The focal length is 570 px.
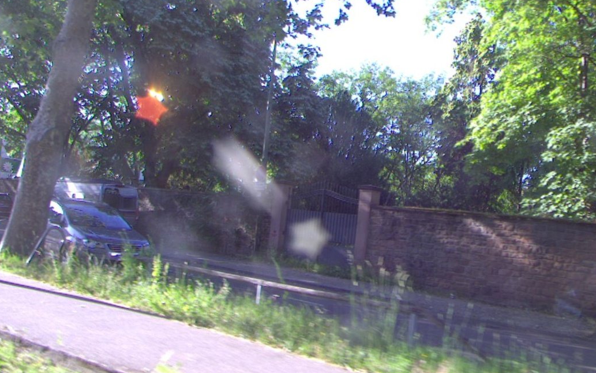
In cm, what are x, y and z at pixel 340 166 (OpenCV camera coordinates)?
(249, -108, 3270)

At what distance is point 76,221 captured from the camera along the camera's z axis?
15710 millimetres

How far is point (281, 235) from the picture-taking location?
74.8ft

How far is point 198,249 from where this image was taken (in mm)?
26057

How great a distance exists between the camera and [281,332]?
6743 mm

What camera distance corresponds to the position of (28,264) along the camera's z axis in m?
11.1

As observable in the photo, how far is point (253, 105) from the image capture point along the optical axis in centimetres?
3031

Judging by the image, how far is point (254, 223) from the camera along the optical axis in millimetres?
23740

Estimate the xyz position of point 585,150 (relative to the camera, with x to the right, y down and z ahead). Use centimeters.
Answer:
(880, -111, 1659)

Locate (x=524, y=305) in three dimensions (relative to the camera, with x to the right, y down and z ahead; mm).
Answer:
(6544, 3291, 15543)

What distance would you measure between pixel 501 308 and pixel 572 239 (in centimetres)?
273

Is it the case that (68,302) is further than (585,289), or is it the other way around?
(585,289)

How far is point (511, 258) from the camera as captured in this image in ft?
52.6

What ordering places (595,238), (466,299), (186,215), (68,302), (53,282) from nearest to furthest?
(68,302) < (53,282) < (595,238) < (466,299) < (186,215)

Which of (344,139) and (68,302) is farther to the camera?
(344,139)

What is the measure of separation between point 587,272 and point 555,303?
1.20 meters

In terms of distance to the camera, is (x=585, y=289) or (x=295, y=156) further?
(x=295, y=156)

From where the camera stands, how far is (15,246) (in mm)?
11530

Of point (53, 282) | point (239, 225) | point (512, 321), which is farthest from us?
point (239, 225)

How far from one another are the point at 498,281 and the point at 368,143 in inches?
734

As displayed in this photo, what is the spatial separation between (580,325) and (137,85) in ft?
93.6

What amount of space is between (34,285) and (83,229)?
4.51m

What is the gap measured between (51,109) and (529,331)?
11.0 meters
